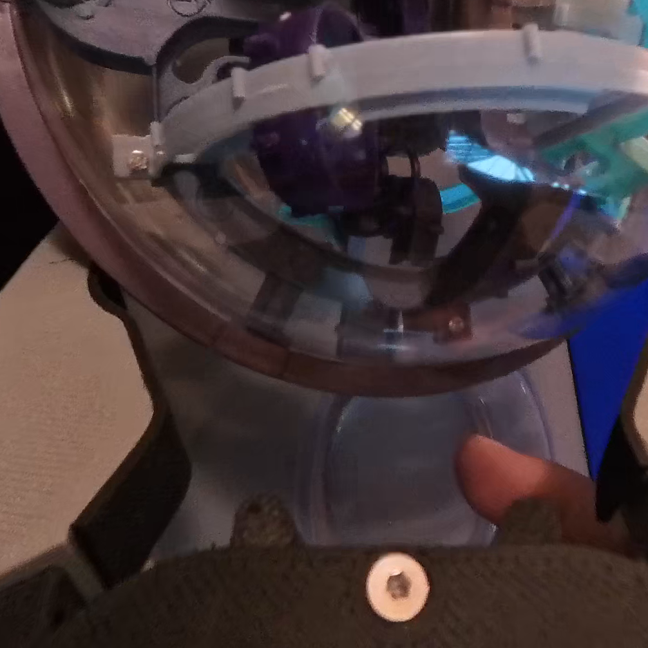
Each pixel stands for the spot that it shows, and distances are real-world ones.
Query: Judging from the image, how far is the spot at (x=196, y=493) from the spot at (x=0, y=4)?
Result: 123 millimeters.
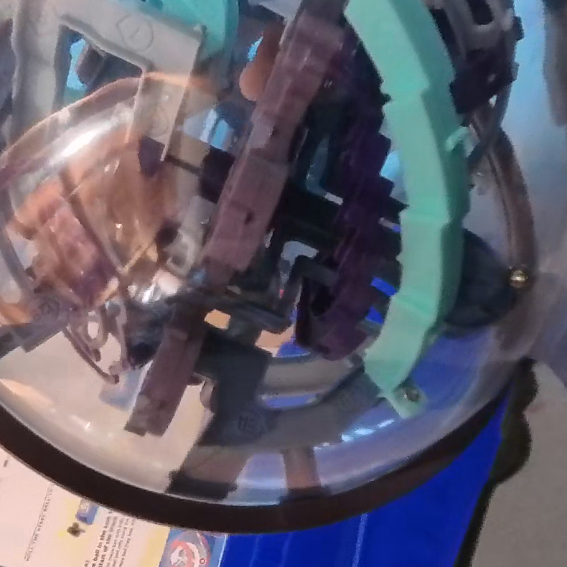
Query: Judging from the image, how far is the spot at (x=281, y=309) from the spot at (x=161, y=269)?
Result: 23 millimeters.
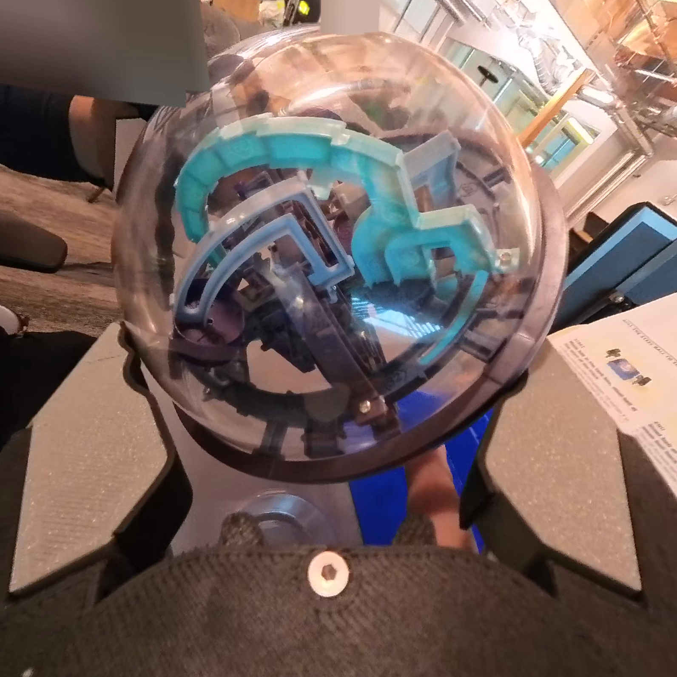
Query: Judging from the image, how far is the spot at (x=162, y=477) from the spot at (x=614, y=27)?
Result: 7241 millimeters.
